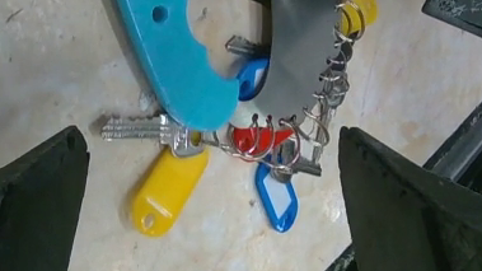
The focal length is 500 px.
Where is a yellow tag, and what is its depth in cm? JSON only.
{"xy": [173, 177], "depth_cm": 20.3}
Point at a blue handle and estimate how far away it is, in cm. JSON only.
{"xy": [196, 96], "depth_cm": 19.9}
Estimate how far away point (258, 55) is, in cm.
23.4
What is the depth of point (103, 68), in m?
0.180
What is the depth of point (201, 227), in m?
0.228
